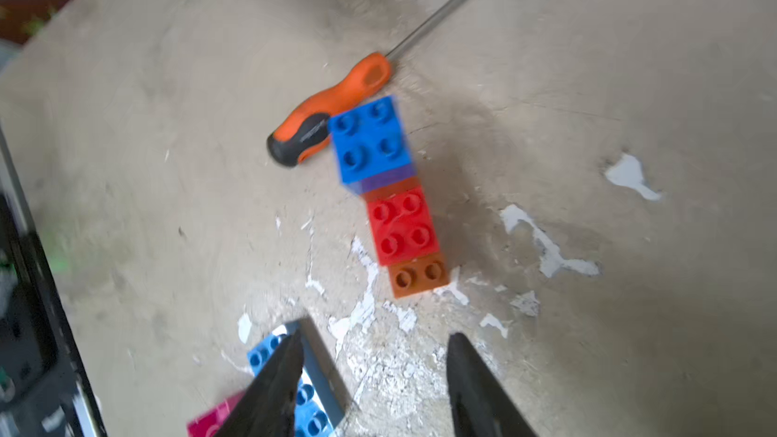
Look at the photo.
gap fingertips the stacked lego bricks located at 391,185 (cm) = 7.3
